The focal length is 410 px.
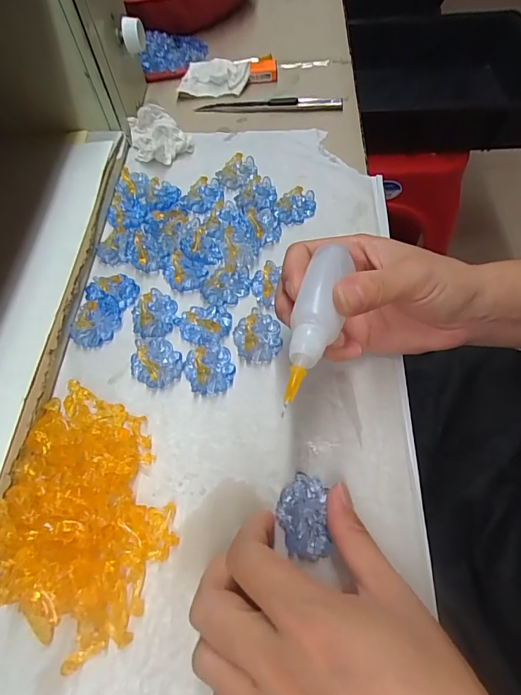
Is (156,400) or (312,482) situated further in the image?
(156,400)

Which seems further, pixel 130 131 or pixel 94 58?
pixel 130 131

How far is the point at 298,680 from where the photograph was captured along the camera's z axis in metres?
0.144

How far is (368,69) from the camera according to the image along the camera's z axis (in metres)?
0.793

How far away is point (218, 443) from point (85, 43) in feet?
1.020

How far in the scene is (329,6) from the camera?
0.529 m

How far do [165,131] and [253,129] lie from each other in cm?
8.3

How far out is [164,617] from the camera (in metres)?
0.194

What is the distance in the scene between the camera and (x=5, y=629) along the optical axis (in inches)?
7.65

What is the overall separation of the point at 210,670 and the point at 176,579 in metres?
0.049

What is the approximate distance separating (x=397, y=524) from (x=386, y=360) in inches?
3.70

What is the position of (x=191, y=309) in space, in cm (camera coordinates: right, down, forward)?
(-4.8, -2.6, 27.9)

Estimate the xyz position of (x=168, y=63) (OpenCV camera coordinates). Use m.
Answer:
(-0.098, -0.303, 0.429)

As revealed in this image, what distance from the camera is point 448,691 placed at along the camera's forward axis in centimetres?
13.9

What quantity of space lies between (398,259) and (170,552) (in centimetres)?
19.3

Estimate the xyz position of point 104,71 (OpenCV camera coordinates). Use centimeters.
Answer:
(-12.7, -22.4, 32.4)

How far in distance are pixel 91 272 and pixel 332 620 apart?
0.885ft

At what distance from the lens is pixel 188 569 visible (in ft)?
0.665

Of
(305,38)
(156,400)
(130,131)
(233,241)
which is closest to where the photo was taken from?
(156,400)

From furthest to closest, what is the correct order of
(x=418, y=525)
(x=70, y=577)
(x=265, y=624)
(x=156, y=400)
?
(x=156, y=400), (x=418, y=525), (x=70, y=577), (x=265, y=624)

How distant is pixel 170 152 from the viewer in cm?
35.7

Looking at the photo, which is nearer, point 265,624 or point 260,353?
point 265,624

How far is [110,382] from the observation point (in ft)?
0.841
